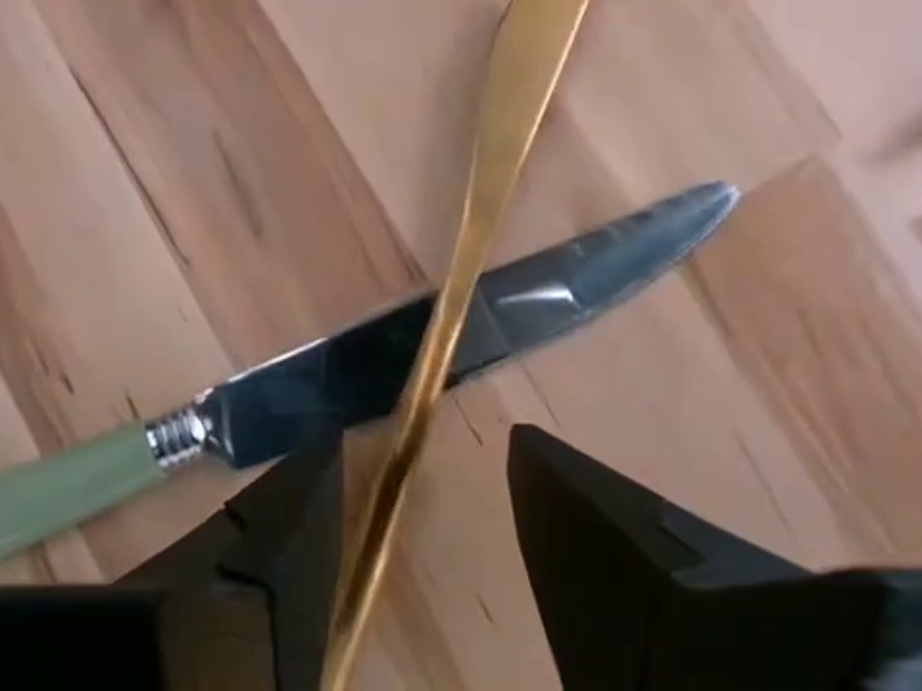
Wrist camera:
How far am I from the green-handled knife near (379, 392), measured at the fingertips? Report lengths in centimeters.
Around 2.1 cm, I'd say.

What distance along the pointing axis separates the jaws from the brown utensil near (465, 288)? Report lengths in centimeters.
About 2.8 cm, forward only.

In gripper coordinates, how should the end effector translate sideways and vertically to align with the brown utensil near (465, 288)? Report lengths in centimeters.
Shift 0.9 cm to the right and 2.2 cm up.

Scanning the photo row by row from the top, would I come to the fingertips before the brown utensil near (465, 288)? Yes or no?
No.

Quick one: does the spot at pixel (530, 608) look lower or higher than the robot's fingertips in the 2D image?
The spot at pixel (530, 608) is lower in the 2D image.

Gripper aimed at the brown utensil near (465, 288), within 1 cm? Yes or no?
no

